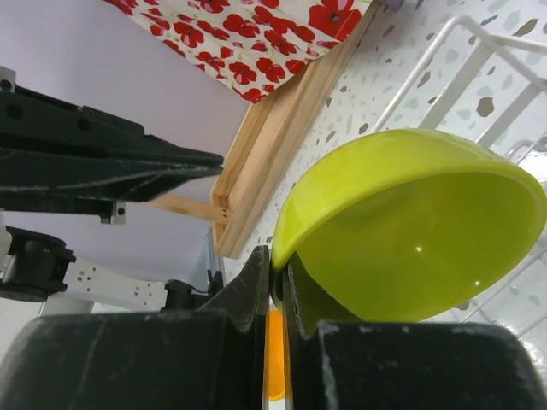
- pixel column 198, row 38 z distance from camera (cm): 63.3
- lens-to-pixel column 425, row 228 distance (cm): 17.9
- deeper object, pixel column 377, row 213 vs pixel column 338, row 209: pixel column 377, row 213
